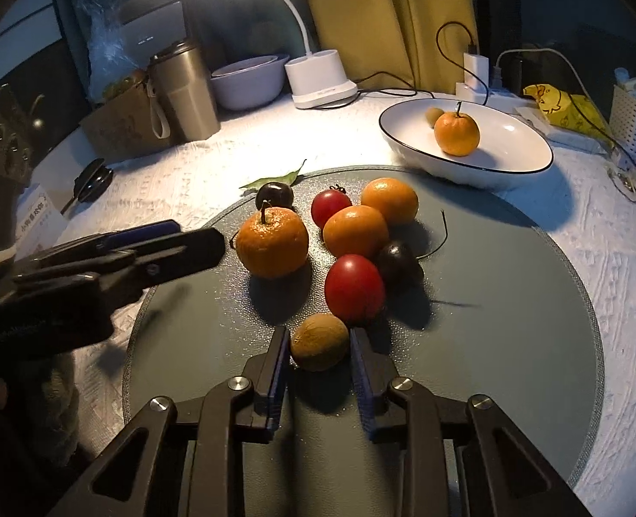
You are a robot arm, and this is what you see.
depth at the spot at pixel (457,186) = 187 mm.
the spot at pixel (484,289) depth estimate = 129 mm.
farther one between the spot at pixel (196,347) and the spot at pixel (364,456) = The spot at pixel (196,347).
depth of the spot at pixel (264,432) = 63 mm.
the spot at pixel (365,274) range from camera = 121 mm.
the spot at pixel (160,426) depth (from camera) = 53 mm.
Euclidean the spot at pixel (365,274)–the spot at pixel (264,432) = 80 mm.
